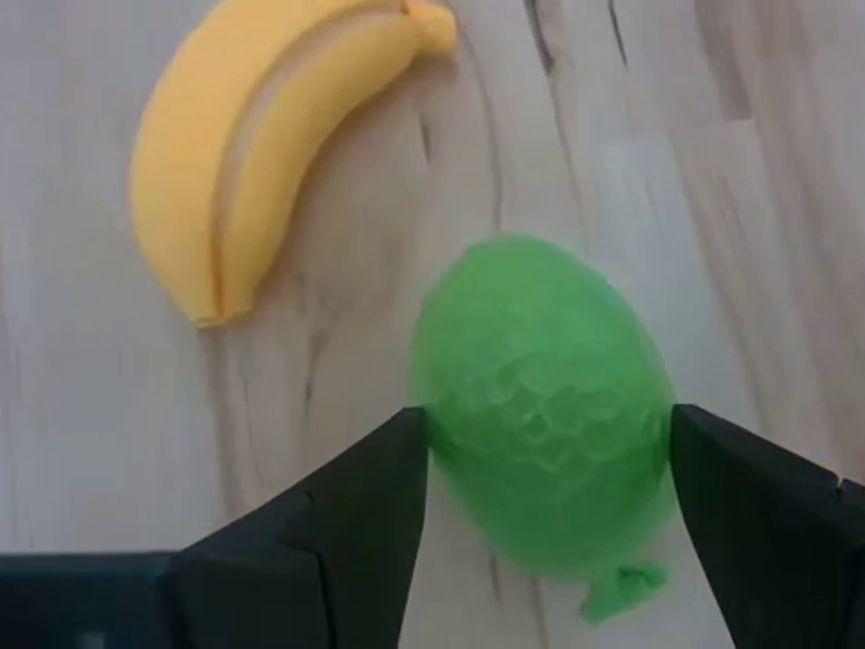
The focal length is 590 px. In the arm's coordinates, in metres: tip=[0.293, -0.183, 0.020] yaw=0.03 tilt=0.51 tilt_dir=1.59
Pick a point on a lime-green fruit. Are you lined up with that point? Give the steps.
Lime-green fruit: pixel (541, 388)
Going straight down, the gripper lands at: (552, 427)
Gap right in the picture ≈ -0.003 m
Gap up in the picture ≈ 0.007 m
Picture right, in the arm's axes = (cos(yaw), sin(yaw)) = (cos(0.03), sin(0.03)) = (1.000, 0.030)
Picture up, in the arm's axes = (-sin(yaw), cos(yaw)) = (-0.030, 1.000)
Move = gap right × picture right + gap up × picture up = -0.003 × (1.000, 0.030) + 0.007 × (-0.030, 1.000) = (-0.003, 0.007) m
Target = tip + move = (0.293, -0.183) + (-0.003, 0.007) = (0.290, -0.176) m
Length of the move = √((-0.003)² + 0.007²) = 0.008 m
Lined up (within 0.02 m)? 0.008 < 0.02, so yes
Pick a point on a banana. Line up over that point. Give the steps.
Banana: pixel (282, 62)
Going straight down, the gripper lands at: (552, 427)
Gap right in the picture ≈ -0.057 m
Gap up in the picture ≈ 0.078 m
Picture right, in the arm's axes = (cos(yaw), sin(yaw)) = (cos(0.03), sin(0.03)) = (1.000, 0.030)
Picture up, in the arm's axes = (-sin(yaw), cos(yaw)) = (-0.030, 1.000)
Move = gap right × picture right + gap up × picture up = -0.057 × (1.000, 0.030) + 0.078 × (-0.030, 1.000) = (-0.059, 0.076) m
Target = tip + move = (0.293, -0.183) + (-0.059, 0.076) = (0.234, -0.107) m
Length of the move = √((-0.059)² + 0.076²) = 0.096 m
Lined up already (within 0.02 m)? 0.096 ≥ 0.02, so no
